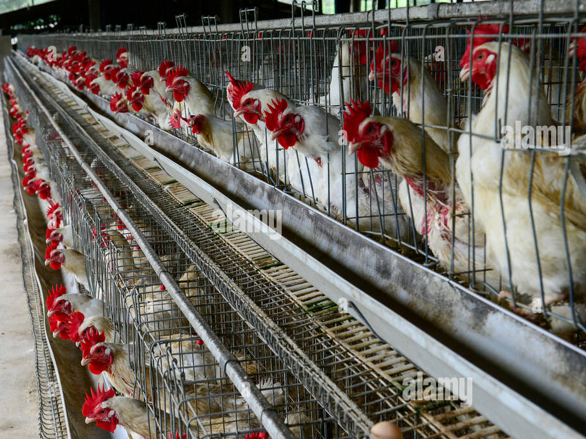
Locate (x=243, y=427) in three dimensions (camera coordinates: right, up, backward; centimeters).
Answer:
(-14, -58, -191)

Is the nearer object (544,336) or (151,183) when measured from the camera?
(544,336)

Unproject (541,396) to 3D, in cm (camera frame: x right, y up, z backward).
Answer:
(37, -26, -105)

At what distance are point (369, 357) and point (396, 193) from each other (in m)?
0.76

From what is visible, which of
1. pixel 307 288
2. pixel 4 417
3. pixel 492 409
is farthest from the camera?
pixel 4 417

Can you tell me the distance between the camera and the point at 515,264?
1.46 meters

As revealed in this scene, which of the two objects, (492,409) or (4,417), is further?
(4,417)

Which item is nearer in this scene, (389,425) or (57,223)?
(389,425)

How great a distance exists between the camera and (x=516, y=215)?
4.75 ft

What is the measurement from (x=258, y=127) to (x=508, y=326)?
1789 mm

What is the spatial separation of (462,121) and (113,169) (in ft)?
5.94

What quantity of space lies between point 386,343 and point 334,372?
199mm

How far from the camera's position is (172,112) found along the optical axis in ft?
13.0

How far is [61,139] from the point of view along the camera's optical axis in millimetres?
4810

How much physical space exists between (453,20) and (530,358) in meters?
0.68

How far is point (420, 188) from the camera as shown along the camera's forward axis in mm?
1928

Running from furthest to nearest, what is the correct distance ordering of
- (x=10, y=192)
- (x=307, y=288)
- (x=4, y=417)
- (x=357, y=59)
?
(x=10, y=192) → (x=4, y=417) → (x=357, y=59) → (x=307, y=288)

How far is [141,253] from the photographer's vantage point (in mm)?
3017

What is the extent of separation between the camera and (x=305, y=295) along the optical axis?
77.9 inches

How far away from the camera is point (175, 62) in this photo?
440 centimetres

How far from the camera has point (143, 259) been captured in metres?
3.10

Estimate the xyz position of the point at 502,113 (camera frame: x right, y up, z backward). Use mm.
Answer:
(430, 217, -1476)

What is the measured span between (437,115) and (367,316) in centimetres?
106
